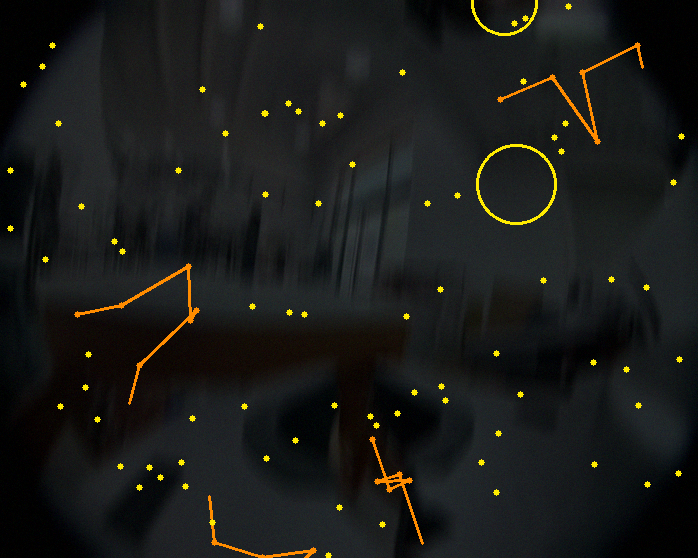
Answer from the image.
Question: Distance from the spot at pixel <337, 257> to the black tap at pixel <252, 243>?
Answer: 4.76 metres

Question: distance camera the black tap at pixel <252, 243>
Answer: 0.41 metres

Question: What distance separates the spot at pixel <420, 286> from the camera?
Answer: 2.43 metres

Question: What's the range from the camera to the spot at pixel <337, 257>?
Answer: 5.11 metres

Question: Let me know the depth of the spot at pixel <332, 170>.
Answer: 5.44 metres

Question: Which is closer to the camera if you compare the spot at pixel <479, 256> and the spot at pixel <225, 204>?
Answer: the spot at pixel <479, 256>

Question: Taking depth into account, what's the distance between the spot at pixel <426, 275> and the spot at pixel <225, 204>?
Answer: 6.17 metres

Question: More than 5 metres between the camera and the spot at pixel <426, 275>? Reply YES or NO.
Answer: NO

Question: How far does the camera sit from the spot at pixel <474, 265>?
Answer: 1.83 metres

